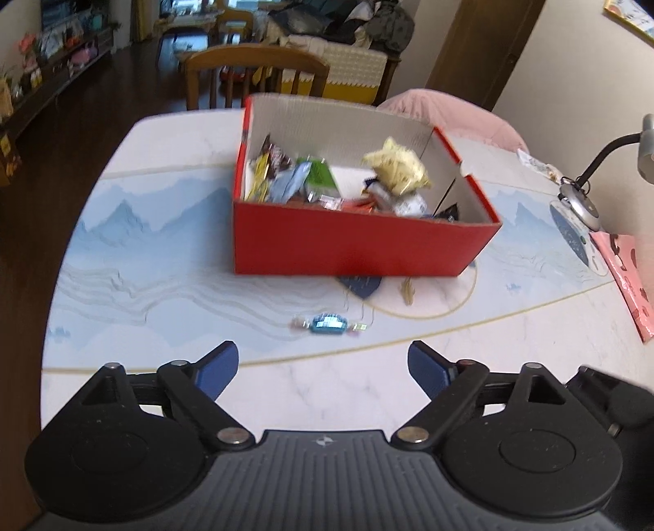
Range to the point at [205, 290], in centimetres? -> 30.0 cm
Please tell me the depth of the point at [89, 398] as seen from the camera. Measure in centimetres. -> 6.6 cm
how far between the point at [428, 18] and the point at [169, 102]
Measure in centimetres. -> 201.7 cm
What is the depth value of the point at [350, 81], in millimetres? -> 1761 mm
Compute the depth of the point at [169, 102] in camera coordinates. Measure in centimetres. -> 189.9 cm
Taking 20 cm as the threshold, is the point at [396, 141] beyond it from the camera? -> Yep
